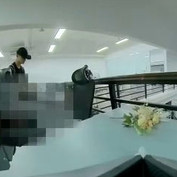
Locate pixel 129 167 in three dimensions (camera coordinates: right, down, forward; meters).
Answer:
(0.027, 0.062, 0.073)

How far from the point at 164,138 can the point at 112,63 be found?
6.586 m

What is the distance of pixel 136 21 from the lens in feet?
9.719

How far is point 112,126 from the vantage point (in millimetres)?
560

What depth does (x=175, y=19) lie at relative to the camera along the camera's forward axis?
2.914 meters

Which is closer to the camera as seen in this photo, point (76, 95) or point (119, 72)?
point (76, 95)

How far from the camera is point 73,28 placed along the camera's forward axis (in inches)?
107.97

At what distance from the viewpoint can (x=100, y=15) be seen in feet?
8.870

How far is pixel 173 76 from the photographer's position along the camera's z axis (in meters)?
0.508

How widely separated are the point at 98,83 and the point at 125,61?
5174mm

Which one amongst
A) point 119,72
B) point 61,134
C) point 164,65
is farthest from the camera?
point 119,72

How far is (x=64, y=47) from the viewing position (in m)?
5.865

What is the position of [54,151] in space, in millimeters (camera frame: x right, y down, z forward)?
(-154, 240, 446)

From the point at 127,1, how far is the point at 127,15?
39.0 cm

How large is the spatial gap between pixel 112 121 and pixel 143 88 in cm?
348.6

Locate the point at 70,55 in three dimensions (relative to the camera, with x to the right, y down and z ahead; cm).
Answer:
(-99.2, -174.2, 640.0)

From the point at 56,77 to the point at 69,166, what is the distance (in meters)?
5.957

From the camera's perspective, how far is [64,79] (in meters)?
6.187

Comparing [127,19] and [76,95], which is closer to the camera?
[76,95]

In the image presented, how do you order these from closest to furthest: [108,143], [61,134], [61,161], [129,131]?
[61,161] → [108,143] → [129,131] → [61,134]

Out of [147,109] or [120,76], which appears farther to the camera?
[120,76]

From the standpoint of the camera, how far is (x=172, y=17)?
9.417 feet

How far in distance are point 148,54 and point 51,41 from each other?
4.469m
